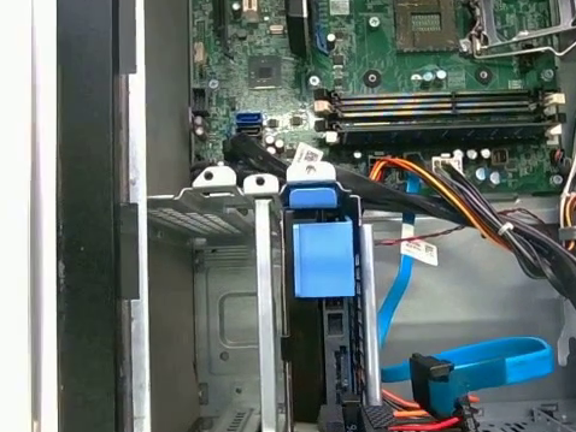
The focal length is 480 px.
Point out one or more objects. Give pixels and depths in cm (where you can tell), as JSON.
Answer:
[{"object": "disk", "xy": [325, 347], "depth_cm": 16.7}, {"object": "flat blue data cable", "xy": [482, 359]}, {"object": "grey metal drive cage", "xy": [211, 208], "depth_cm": 21.0}, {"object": "black connector", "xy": [423, 379], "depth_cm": 17.4}, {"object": "green motherboard", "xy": [422, 35], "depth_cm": 32.2}]

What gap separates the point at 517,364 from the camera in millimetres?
170

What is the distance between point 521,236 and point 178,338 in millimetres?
199

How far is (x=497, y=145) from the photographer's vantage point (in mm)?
307

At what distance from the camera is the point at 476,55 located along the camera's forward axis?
0.317 meters

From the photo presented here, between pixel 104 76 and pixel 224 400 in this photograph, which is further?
pixel 224 400

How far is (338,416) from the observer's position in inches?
5.82

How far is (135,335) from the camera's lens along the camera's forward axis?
0.157 meters

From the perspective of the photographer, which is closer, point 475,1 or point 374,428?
point 374,428

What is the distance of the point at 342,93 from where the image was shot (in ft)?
1.052

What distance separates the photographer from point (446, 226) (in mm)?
271

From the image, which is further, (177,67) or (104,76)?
(177,67)

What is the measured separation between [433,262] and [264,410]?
139 mm

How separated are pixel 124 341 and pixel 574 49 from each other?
0.326 meters

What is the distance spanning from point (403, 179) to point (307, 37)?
0.099 meters

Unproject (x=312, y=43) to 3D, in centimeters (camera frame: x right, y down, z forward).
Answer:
(1.6, -10.9, 31.0)

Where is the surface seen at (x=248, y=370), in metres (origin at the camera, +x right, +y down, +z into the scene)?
(-0.026, 0.102, 0.313)

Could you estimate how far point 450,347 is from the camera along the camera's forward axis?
0.312m
